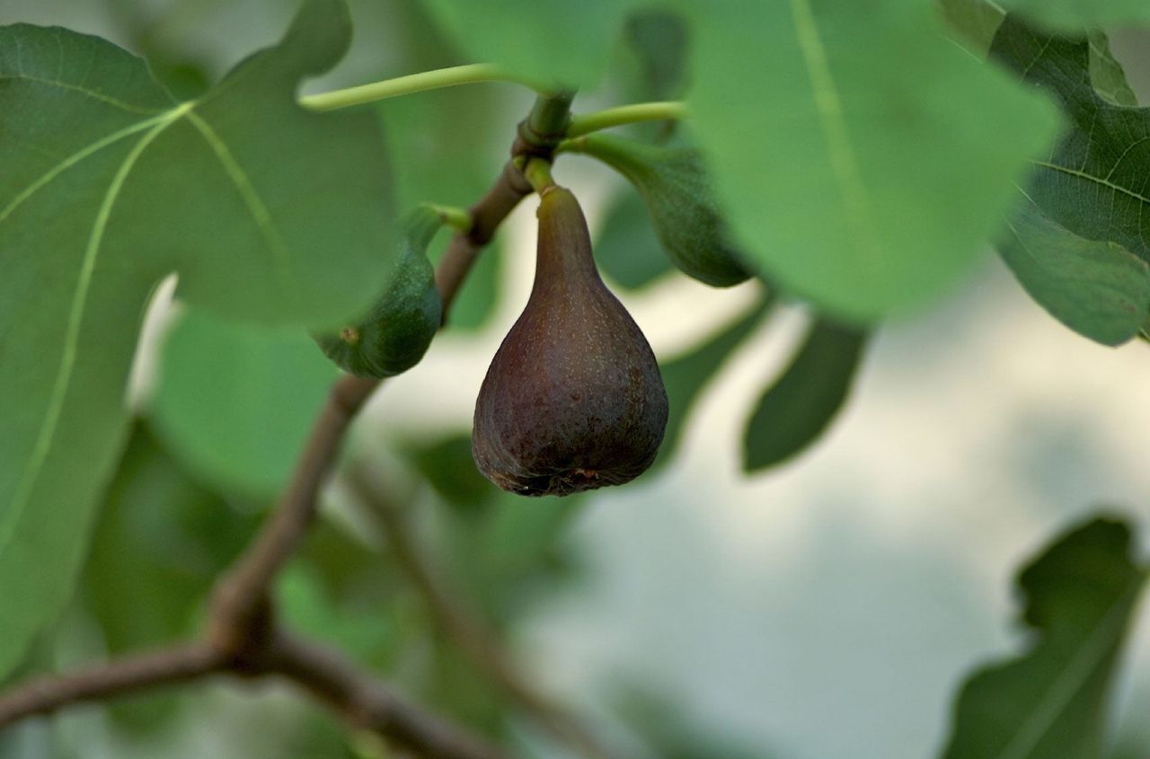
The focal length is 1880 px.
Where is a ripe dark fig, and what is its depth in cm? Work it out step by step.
Pixel: (568, 377)
Endpoints: (563, 495), (573, 196)
Size in pixels = √((573 − 563)² + (495 − 196)²) = 299 px
Real size ≈ 6.3 cm
Depth = focal length × real size / size in pixels = 1880 × 6.3 / 299 = 39.6 cm
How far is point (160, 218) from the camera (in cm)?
41.5
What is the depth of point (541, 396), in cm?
39.0
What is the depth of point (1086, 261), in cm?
38.5
